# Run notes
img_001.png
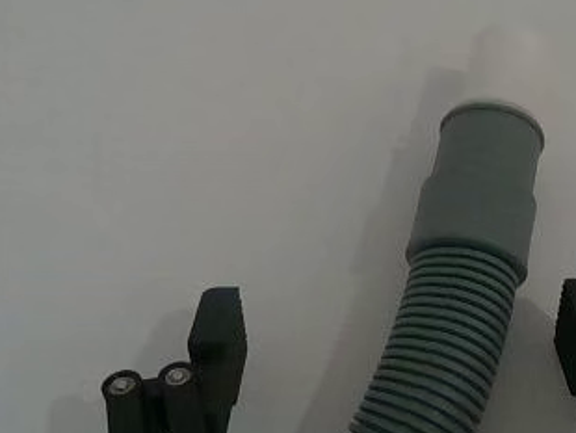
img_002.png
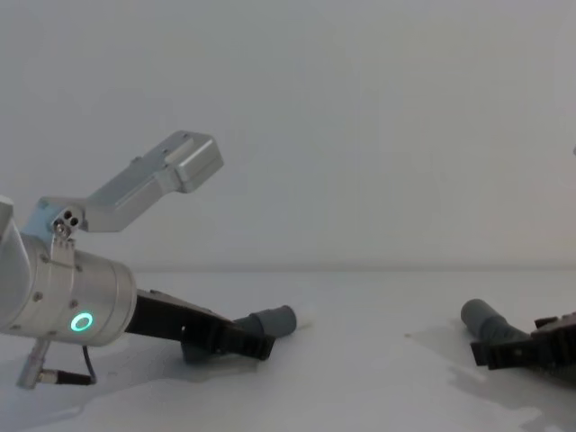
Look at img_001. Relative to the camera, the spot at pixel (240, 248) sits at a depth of 0.195 m.
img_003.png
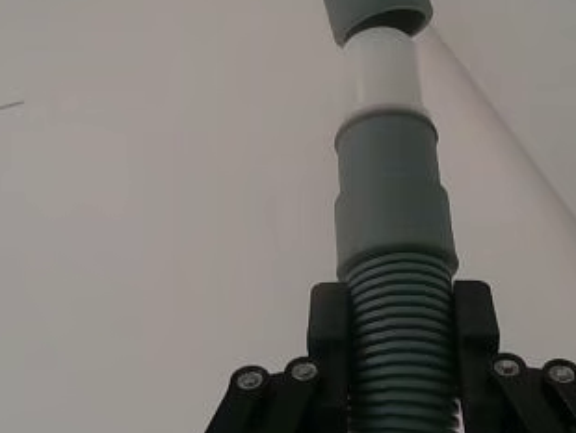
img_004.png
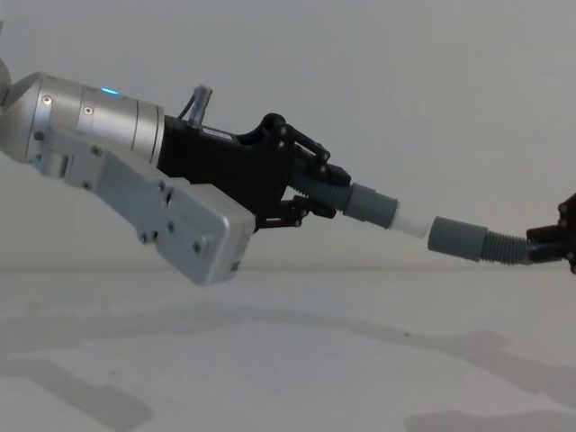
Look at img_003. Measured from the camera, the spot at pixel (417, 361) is 0.150 m away.
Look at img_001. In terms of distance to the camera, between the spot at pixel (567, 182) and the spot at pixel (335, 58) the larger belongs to the spot at pixel (335, 58).
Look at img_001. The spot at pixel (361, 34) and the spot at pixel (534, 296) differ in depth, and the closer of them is the spot at pixel (534, 296).
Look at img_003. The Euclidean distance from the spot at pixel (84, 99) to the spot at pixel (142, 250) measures 0.148 m.
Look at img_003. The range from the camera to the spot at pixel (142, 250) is 0.494 m.
